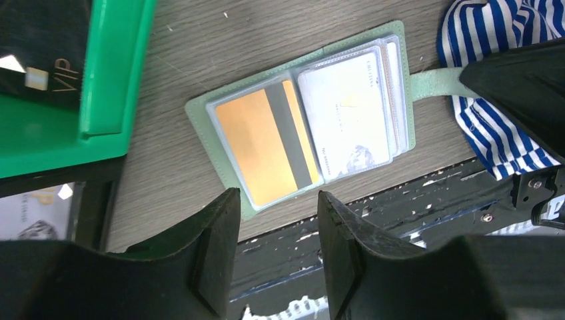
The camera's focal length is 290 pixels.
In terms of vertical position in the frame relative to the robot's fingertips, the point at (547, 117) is further up.
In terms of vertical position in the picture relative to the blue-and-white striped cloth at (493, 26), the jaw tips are further down.
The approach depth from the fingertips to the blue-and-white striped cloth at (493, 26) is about 0.099 metres.
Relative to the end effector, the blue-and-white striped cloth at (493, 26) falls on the right.
